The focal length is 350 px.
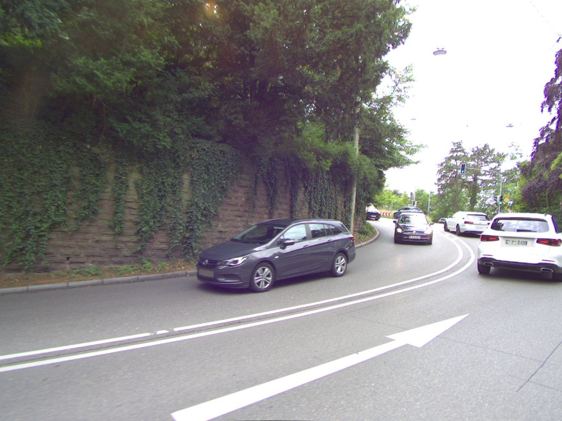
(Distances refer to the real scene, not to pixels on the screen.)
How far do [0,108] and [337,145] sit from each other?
1166cm

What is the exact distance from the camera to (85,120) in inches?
334

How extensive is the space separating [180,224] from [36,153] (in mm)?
3772

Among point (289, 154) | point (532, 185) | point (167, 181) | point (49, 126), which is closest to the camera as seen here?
point (49, 126)

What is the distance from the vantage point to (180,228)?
9.65m

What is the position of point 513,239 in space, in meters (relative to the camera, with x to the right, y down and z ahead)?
(5.45, 0.66, 8.20)

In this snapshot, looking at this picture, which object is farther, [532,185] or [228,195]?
[532,185]

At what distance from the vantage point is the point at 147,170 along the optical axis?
9.41 m

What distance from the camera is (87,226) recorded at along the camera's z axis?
8.55m

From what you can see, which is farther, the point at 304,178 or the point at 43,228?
the point at 304,178

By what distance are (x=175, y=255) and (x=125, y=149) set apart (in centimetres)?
306

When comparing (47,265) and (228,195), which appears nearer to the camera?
(47,265)

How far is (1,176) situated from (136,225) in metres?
3.05

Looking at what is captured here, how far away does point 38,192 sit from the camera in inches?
317

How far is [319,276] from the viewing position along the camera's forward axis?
28.7ft

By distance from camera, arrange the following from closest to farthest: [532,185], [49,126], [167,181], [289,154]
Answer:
[49,126] < [167,181] < [289,154] < [532,185]

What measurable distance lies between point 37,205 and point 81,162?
1.39 m

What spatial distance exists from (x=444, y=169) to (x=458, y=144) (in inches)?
297

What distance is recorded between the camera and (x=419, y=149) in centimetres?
2218

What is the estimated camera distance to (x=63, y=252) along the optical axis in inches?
324

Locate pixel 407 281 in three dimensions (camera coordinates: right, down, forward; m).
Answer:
(2.96, 1.59, 8.15)

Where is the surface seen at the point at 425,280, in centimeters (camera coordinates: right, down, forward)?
(342, 160, 823)

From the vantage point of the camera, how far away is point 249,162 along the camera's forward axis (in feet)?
38.3
